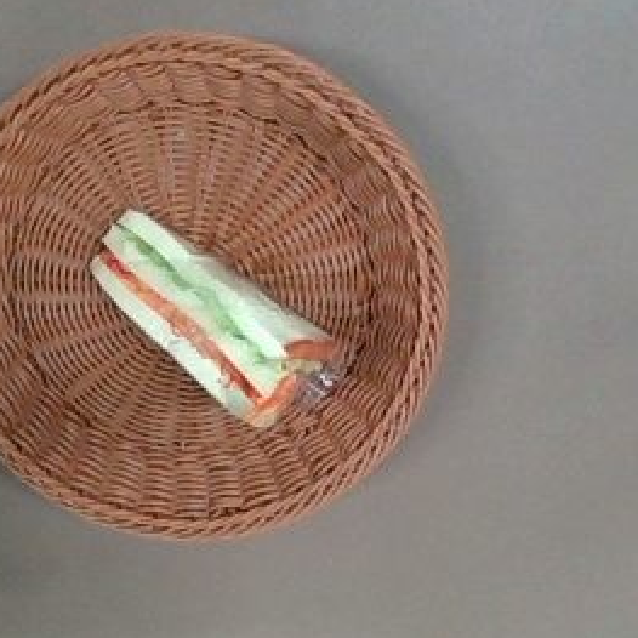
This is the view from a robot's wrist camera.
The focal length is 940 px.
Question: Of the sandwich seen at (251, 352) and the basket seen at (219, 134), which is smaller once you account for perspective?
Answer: sandwich

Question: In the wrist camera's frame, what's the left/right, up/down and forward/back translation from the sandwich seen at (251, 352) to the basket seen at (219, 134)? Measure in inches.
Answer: left 1; up 5; forward 2

